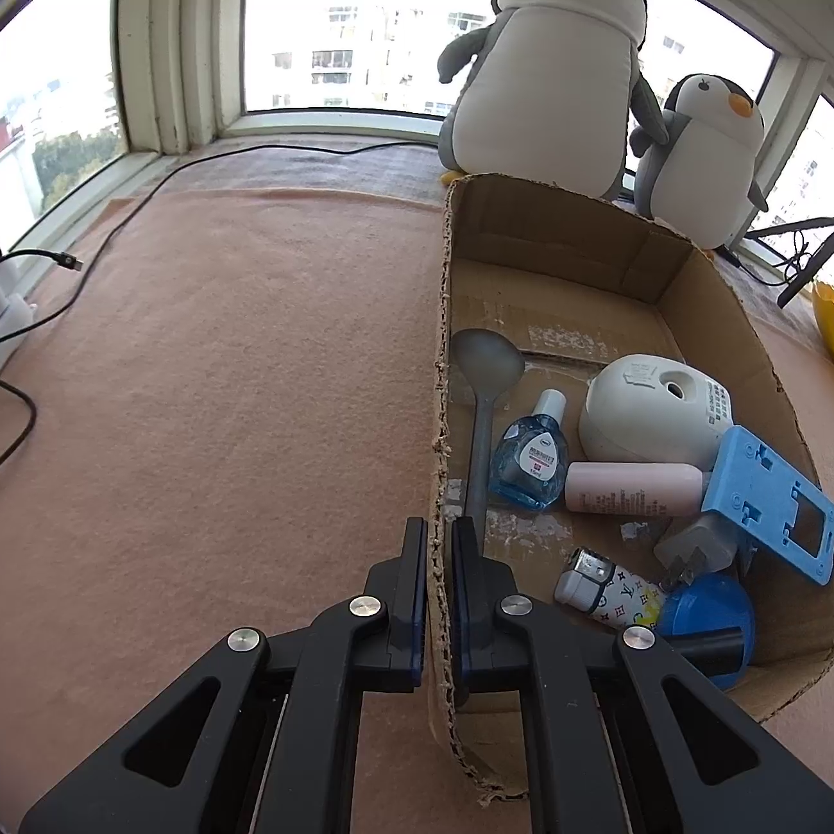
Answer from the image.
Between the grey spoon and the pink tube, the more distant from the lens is the grey spoon.
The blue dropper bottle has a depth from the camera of 0.147 m.
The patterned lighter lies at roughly 0.126 m from the camera.
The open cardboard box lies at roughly 0.211 m from the camera.
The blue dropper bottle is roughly 0.028 m across.
